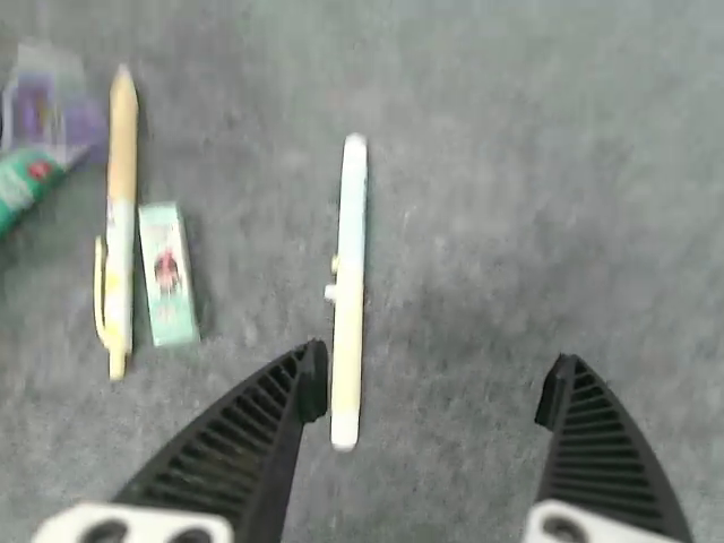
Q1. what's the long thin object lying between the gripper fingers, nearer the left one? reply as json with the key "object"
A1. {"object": "pen"}

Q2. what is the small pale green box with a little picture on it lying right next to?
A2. a pen with a yellow clip

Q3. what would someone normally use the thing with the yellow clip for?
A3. it's normally used for writing or drawing on paper.

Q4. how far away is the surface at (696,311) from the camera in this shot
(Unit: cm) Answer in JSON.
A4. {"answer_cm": 26.0}

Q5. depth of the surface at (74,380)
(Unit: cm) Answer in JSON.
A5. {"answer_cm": 21.5}

